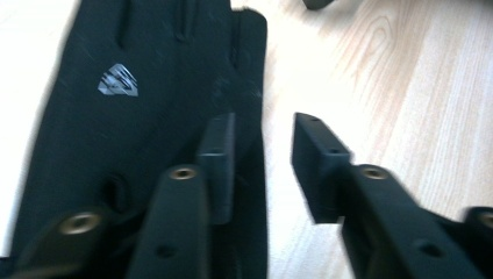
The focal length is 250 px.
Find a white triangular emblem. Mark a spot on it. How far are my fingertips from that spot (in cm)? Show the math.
Where the fingertips would meet: at (269, 144), depth ≈ 11.2 cm
White triangular emblem: at (119, 81), depth ≈ 13.3 cm
Forward = object depth - fingertip depth = 13.3 - 11.2 = 2.1 cm
Right of the fingertips ≈ -7.8 cm
Down from the fingertips ≈ -3.3 cm
Distance = √(forward² + right² + down²) = √(2.1² + (-7.8)² + (-3.3)²) = 8.7 cm
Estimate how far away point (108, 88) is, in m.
0.13
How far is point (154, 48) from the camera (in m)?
0.15
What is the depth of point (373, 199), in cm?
6.3
